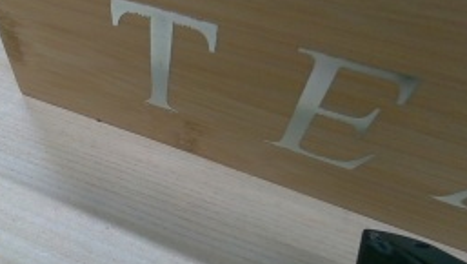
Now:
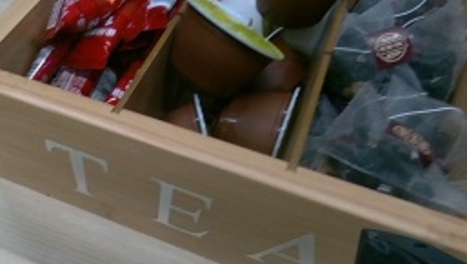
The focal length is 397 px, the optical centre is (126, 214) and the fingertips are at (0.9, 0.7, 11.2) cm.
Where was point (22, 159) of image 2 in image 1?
[68, 53]
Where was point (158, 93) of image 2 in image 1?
out of view
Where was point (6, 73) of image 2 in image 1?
out of view
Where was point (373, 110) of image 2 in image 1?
out of view
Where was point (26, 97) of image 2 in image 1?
out of view
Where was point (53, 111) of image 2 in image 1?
out of view
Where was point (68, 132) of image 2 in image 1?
out of view
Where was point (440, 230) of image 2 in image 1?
out of view
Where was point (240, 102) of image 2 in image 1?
out of view
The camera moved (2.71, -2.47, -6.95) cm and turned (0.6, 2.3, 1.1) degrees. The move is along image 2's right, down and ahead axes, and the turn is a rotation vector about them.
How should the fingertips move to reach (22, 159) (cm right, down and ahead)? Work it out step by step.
Same point in image 1: (68, 53)
Lens distortion: small
Without the rotation = (68, 53) rotated by (-0.6, -2.3, -1.1) degrees = (49, 58)
Shift in y = 58 − 159 = -101 px
Pixels from centre = 58 − 214 = -156 px
Depth = (focal length × move down − pixels from centre × move ahead) ÷ shift = (397 × (-2.47) − (-156) × (-6.95)) ÷ (-101) = (-980.59 − 1084.2) ÷ (-101) = -2064.79 ÷ (-101) = 20.4 cm
Right of the camera = (x − centre x) × depth ÷ focal length = (22 − 126) × 20.4 ÷ 397 = -5.3 cm
Down from the camera = (y − centre y) × depth ÷ focal length = (159 − 214) × 20.4 ÷ 397 = -2.8 cm
Offset = (right, down, depth) − fingertips = (-5.3, -2.8, 20.4) − (0.9, 0.7, 11.2) = (-6.2, -3.5, 9.2) cm
Between the fingers? no
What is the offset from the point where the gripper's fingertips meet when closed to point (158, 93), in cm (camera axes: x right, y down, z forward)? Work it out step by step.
Same point in image 1: out of view, so can't triangulate
Estimated depth ≈ 19.2 cm
Right of the camera = (x − centre x) × depth ÷ focal length = (158 − 126) × 19.2 ÷ 397 = 1.5 cm
Down from the camera = (y − centre y) × depth ÷ focal length = (93 − 214) × 19.2 ÷ 397 = -5.9 cm
Offset = (right, down, depth) − fingertips = (1.5, -5.9, 19.2) − (0.9, 0.7, 11.2) = (0.6, -6.6, 8.0) cm
Between the fingers? no
